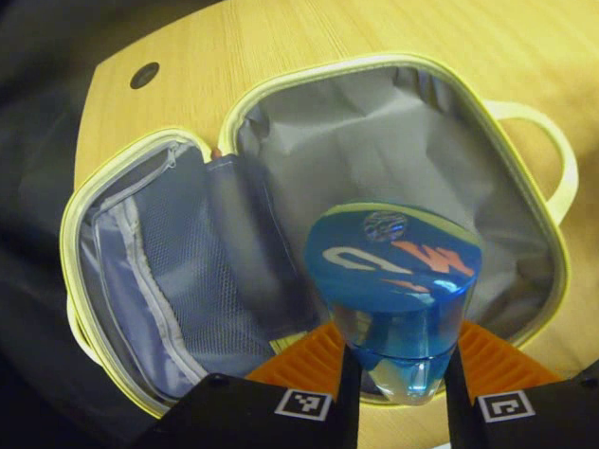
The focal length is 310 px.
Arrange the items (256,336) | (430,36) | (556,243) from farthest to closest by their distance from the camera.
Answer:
(430,36)
(256,336)
(556,243)

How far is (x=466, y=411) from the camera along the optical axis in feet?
0.21

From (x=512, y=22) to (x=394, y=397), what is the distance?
1.982 ft

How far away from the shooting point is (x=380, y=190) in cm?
27.4

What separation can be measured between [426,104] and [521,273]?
20.7cm

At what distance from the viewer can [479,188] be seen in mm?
229

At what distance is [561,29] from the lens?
0.28 metres

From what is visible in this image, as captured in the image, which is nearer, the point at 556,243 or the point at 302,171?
the point at 556,243

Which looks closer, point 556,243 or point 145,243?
point 556,243

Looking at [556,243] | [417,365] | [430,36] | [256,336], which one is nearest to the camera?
[417,365]

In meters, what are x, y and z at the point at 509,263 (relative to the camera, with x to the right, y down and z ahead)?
(0.174, 0.045, 0.212)

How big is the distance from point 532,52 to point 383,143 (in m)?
0.34

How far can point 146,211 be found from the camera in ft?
0.96

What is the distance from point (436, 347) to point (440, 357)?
0.01 metres

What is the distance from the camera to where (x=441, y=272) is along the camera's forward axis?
6.5cm

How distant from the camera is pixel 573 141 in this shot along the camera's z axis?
254 mm

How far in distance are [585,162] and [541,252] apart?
0.679ft

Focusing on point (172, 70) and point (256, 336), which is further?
point (172, 70)

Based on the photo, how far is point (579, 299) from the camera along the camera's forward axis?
21.5cm

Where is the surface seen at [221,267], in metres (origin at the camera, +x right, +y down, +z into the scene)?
(-0.071, 0.044, 0.264)

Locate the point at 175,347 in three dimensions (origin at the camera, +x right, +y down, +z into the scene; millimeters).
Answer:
(-133, 136, 263)

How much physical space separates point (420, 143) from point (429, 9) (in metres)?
0.32

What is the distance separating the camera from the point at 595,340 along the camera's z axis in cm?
19.7
